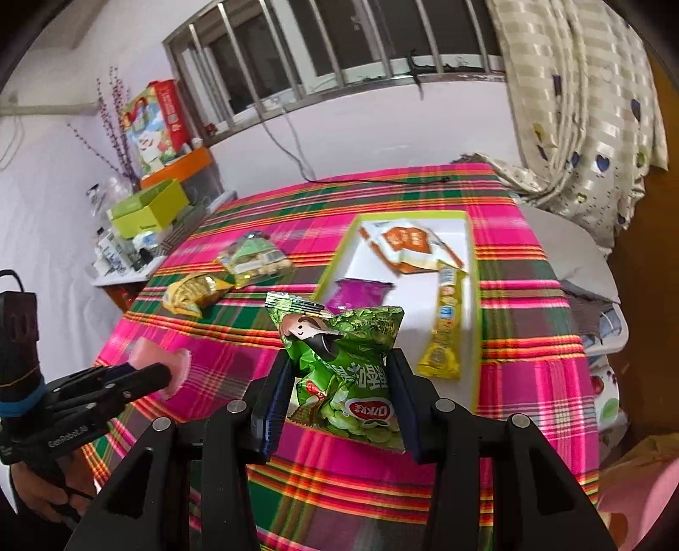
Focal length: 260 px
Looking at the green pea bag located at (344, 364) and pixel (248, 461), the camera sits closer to pixel (248, 461).
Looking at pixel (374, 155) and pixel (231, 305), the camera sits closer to pixel (231, 305).
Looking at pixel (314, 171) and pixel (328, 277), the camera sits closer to pixel (328, 277).
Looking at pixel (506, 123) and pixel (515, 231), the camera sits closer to pixel (515, 231).
